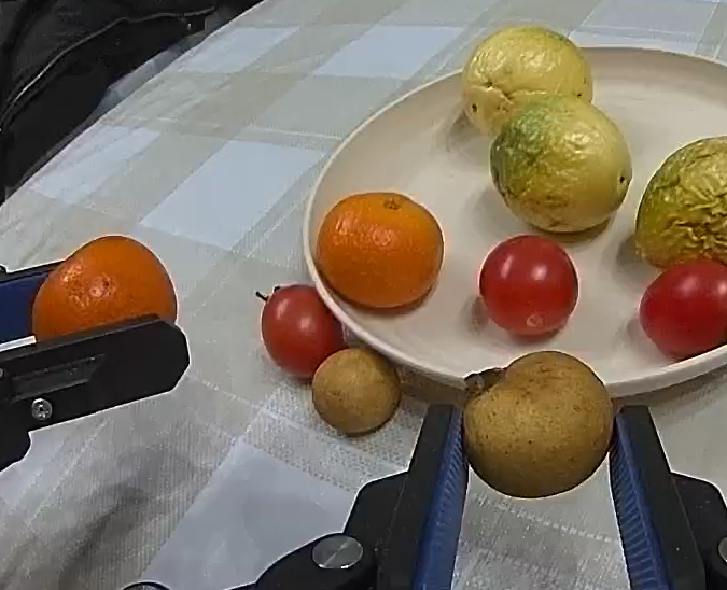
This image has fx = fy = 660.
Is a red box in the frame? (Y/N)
N.
Is there a tangerine in this image? (Y/N)
Y.
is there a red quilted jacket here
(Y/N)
N.
I need to know: is pixel x=630, y=219 nearer the camera than pixel x=670, y=542 is? (Y/N)
N.
Which is closer to where the photo was taken from, pixel x=279, y=202 or the small brown fruit at x=354, y=389?
The small brown fruit at x=354, y=389 sits closer.
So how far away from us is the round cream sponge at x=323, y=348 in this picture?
I can't see the round cream sponge here.
distance from camera to pixel x=713, y=92?
Close to 24.6 centimeters.
Where in the image do you see a loose tomato, and how far from the camera (in centimetres)?
x=299, y=329, 20.7 centimeters
